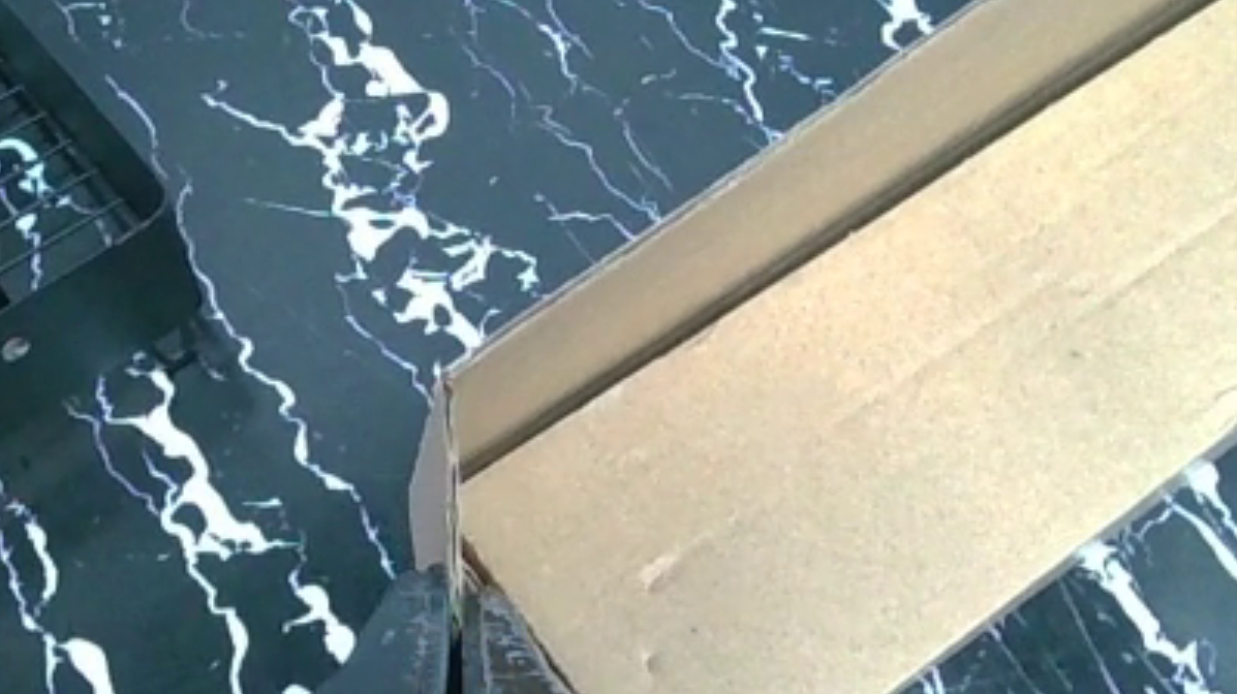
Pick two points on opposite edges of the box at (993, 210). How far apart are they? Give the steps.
Actual size ≈ 7.6 cm
Opposite edges: (889, 65), (1180, 470)
Size in the image = √((1180 - 889)² + (470 - 65)²) = 499 px
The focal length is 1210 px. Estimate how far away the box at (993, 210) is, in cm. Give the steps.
Distance from the camera = focal length × actual size / size in the image = 1210 × 7.6 / 499 = 18.4 cm
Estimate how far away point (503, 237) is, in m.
0.419
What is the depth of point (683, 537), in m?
0.176
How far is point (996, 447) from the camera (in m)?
0.180
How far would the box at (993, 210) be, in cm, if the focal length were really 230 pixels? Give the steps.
Distance from the camera = focal length × actual size / size in the image = 230 × 7.6 / 499 = 3.5 cm
